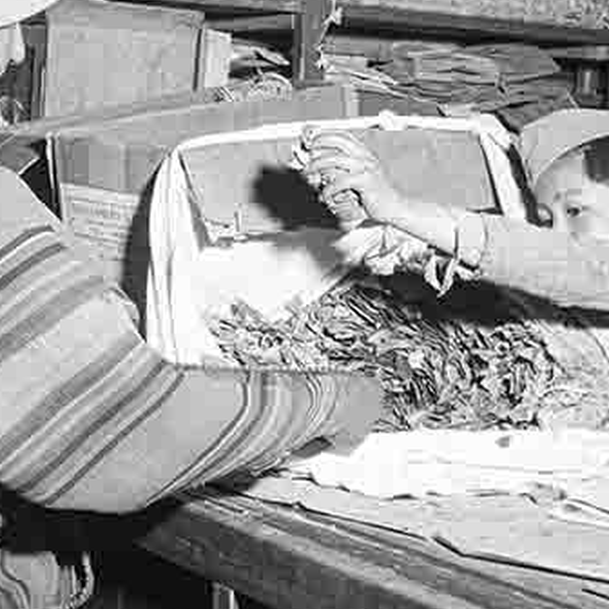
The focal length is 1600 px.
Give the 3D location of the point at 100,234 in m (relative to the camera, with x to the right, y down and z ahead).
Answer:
(-0.33, -0.11, 2.55)

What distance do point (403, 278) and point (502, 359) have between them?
23 cm

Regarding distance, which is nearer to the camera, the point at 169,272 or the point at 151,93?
the point at 169,272

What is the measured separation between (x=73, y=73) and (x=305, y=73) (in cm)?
64

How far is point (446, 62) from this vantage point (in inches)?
186

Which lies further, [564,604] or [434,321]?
[434,321]

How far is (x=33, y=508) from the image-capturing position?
2.00 metres

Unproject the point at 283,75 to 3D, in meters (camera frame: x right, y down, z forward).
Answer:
(-0.06, -0.62, 4.32)

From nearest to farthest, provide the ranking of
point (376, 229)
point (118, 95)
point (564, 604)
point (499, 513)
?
1. point (564, 604)
2. point (499, 513)
3. point (376, 229)
4. point (118, 95)

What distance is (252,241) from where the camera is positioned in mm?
2429

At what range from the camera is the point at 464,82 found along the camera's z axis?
4734mm

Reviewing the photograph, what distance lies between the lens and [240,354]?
7.59 ft

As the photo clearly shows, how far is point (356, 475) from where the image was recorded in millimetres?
2038

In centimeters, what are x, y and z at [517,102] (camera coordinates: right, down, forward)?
(64, -61, 483)

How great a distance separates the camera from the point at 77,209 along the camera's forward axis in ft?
8.52

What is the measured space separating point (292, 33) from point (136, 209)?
1848 millimetres

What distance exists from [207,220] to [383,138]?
0.33 m

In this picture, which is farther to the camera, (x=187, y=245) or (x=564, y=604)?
(x=187, y=245)

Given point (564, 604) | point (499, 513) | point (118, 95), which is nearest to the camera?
point (564, 604)

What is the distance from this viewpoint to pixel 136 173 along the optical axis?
2.50 metres

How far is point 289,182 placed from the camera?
8.04 ft

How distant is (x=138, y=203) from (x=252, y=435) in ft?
2.39
